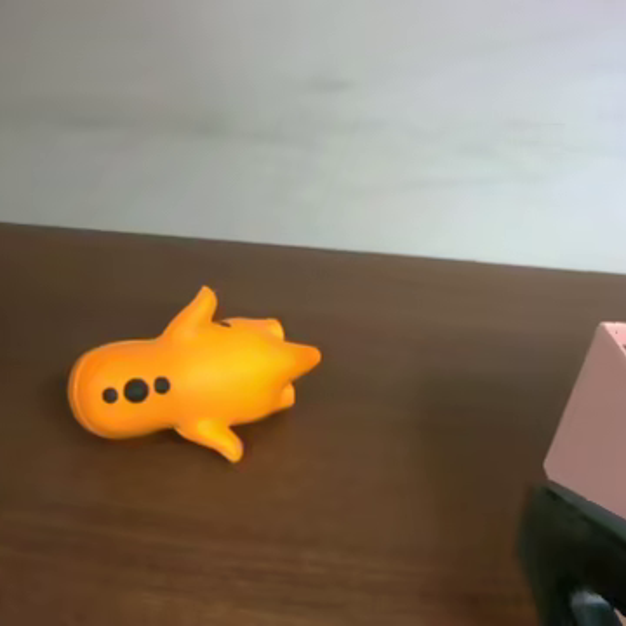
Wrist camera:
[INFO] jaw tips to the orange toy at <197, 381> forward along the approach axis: 20.3 centimetres
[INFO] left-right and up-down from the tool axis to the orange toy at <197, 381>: left 3.3 centimetres, then down 10.5 centimetres
